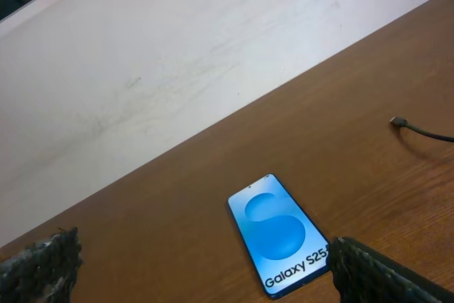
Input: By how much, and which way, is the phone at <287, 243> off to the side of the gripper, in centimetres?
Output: Right: 8 centimetres.
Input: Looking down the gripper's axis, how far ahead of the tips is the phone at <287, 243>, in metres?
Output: 0.14 metres.
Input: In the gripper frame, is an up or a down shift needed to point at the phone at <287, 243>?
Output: Down.
